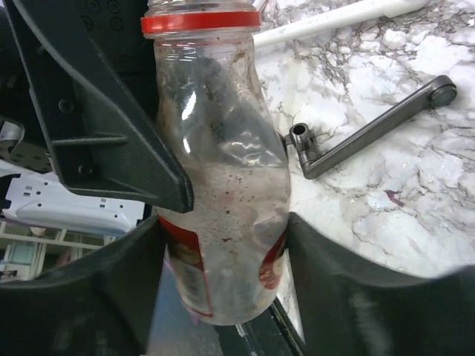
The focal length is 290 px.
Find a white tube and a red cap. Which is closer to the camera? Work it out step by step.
White tube: at (360, 11), depth ~ 38.7 cm
Red cap: at (183, 21), depth ~ 8.6 cm
Depths: 8.6 < 38.7
Answer: red cap
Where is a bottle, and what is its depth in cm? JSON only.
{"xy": [226, 245], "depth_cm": 11.2}
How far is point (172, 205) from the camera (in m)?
0.10
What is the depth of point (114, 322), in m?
0.08
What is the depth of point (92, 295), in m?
0.07
